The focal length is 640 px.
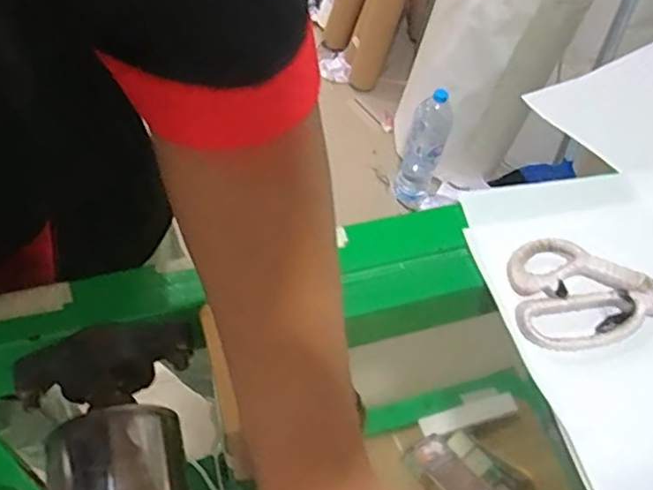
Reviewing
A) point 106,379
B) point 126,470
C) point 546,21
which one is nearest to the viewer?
point 126,470

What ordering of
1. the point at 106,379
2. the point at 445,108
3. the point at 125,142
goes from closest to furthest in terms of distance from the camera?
the point at 106,379 < the point at 125,142 < the point at 445,108

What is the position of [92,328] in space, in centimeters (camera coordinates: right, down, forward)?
(-14.5, 5.1, 39.6)

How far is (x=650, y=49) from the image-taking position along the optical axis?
643 mm

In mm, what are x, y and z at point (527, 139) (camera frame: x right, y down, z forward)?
(429, -225, 1348)

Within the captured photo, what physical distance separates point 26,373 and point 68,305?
0.047m

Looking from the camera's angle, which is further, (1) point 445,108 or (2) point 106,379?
(1) point 445,108

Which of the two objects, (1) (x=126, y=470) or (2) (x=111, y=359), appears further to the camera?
(2) (x=111, y=359)

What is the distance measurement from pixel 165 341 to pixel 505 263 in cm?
23.6

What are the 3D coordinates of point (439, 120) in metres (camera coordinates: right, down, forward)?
(0.257, -0.283, 1.429)

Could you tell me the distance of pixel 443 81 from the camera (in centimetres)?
149.7

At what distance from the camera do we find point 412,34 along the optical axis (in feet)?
6.479

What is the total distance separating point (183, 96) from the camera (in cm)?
23.8

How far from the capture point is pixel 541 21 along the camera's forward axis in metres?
1.286

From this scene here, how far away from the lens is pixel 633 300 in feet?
1.384

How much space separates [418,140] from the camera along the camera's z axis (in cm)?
144.8

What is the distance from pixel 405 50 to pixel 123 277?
173.6 centimetres

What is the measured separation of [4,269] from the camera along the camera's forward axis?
446mm

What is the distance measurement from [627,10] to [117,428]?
3.613 ft

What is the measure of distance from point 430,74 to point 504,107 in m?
0.250

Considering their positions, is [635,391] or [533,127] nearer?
[635,391]

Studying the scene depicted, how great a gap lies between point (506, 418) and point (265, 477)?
21.44 inches

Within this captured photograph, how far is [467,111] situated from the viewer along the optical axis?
1451 mm
